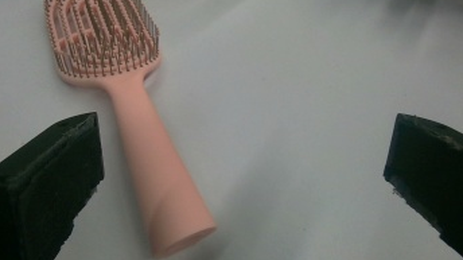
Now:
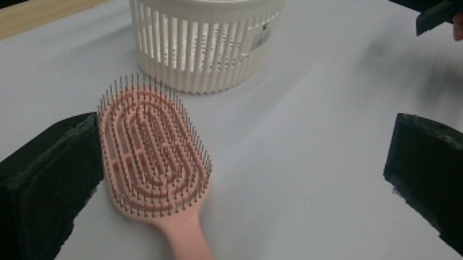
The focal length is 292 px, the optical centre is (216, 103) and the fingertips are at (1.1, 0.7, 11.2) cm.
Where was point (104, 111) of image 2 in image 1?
out of view
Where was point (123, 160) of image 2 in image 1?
[70, 39]
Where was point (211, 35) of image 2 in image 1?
out of view
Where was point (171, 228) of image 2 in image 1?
[114, 85]
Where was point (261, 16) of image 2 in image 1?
out of view
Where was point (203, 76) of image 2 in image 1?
out of view
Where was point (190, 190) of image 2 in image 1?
[136, 59]
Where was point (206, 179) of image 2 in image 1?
[155, 53]
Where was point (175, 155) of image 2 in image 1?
[125, 34]
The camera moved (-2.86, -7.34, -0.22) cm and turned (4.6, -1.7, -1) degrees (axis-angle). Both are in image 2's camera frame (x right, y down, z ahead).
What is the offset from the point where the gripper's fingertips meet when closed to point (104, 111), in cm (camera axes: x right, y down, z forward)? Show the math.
In image 1: out of view, so can't triangulate
Estimated depth ≈ 24.0 cm
Right of the camera = (x - centre x) · depth / focal length = (104 - 216) · 24.0 / 292 = -9.2 cm
Down from the camera = (y - centre y) · depth / focal length = (111 - 103) · 24.0 / 292 = 0.7 cm
Offset = (right, down, depth) - fingertips = (-9.2, 0.7, 24.0) - (1.1, 0.7, 11.2) = (-10.3, 0.0, 12.8) cm
Between the fingers? no
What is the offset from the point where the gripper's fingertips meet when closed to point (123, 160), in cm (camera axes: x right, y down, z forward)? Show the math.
In image 1: (70, 39)
Lens distortion: small
Corrected for the turn = (70, 39) rotated by (-4.6, 1.7, 1) degrees = (84, 62)
Disparity in y = 62 - 160 = -98 px
Pixels from centre = 62 - 103 = -41 px
Depth = (focal length · move down - pixels from centre · move ahead) / disparity = (292 · (-7.34) - (-41) · (-0.22)) / (-98) = (-2143.28 - 9.02) / (-98) = -2152.3 / (-98) = 22.0 cm
Right of the camera = (x - centre x) · depth / focal length = (123 - 216) · 22.0 / 292 = -7.0 cm
Down from the camera = (y - centre y) · depth / focal length = (160 - 103) · 22.0 / 292 = 4.3 cm
Offset = (right, down, depth) - fingertips = (-7.0, 4.3, 22.0) - (1.1, 0.7, 11.2) = (-8.1, 3.6, 10.8) cm
Between the fingers? no
